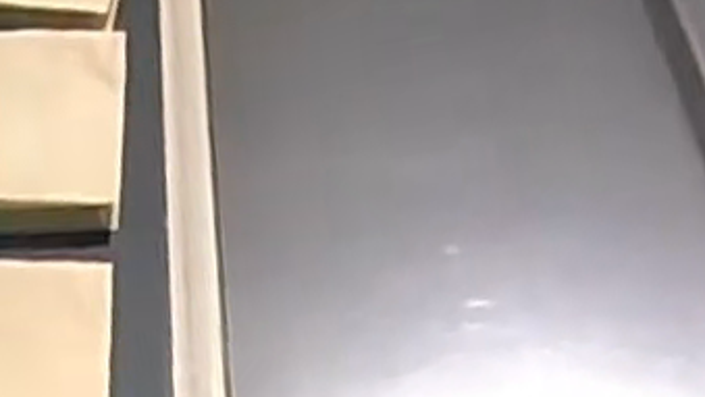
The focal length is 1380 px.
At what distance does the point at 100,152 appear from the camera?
0.602m

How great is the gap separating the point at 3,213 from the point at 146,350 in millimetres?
86

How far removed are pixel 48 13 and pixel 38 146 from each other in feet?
0.289

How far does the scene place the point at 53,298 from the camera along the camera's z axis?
55.0 centimetres

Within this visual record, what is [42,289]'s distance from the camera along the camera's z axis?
55.2cm

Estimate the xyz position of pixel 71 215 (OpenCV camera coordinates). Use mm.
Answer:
(-122, 7, 591)

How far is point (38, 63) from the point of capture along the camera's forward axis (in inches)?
24.97

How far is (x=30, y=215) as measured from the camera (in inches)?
23.21

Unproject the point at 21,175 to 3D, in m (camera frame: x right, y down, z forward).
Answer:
(-0.142, -0.010, 0.587)

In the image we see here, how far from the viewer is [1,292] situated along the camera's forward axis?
0.550 metres

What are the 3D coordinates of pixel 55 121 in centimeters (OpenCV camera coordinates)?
(-13.4, -3.5, 61.4)

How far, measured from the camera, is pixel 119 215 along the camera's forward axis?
1.961ft

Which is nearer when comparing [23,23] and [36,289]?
[36,289]

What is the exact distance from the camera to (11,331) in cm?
54.1

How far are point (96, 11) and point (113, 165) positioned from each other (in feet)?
0.329

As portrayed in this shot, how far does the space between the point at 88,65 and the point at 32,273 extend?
12.4 centimetres

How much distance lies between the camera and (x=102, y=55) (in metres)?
0.637

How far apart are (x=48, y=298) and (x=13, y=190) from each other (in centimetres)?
6.0

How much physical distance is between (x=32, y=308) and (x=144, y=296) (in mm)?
66
